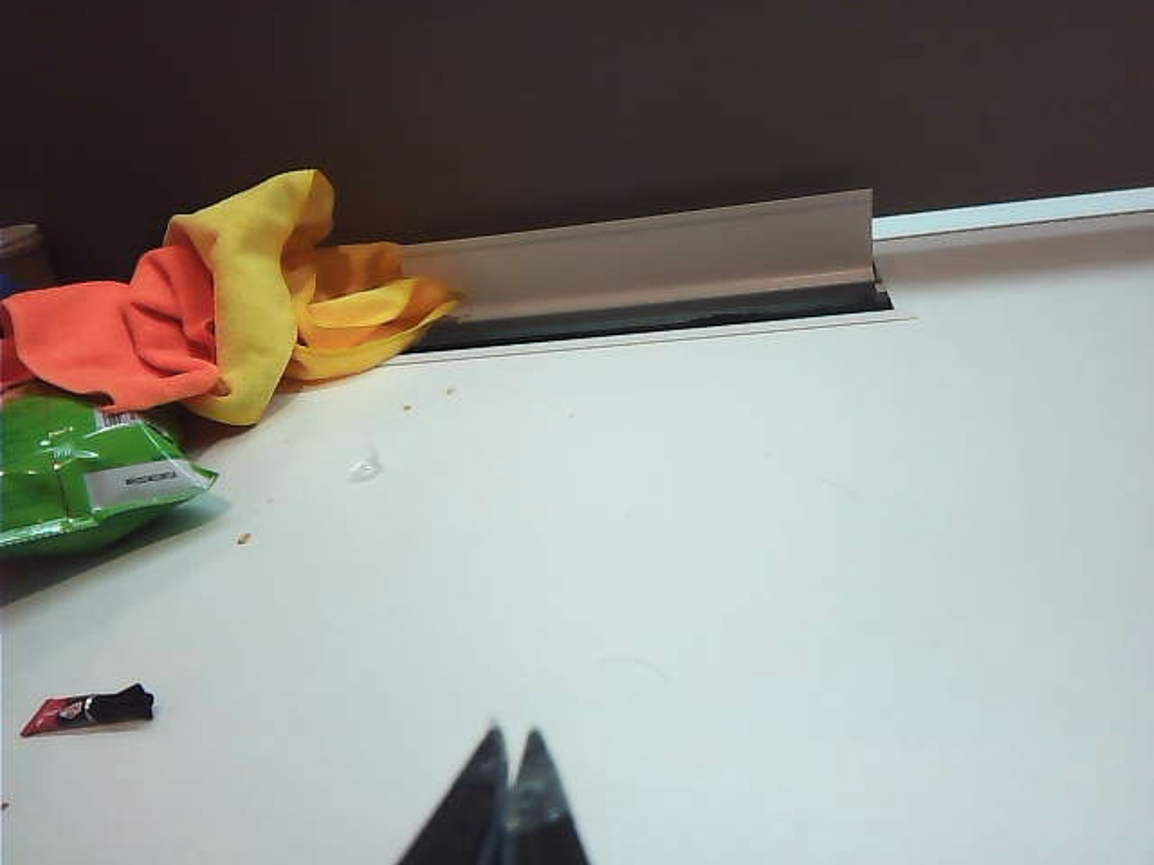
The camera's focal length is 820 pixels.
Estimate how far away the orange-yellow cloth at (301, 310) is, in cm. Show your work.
Actual span: about 13.8 cm
Edge pixels: (245, 191), (333, 376)
Span in the image = sqrt((333 - 245)^2 + (376 - 191)^2) = 205 px
Distance = focal length * actual span / span in the image = 820 * 13.8 / 205 = 55.2 cm
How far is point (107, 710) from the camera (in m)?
0.325
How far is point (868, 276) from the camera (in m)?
0.595
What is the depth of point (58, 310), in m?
0.522
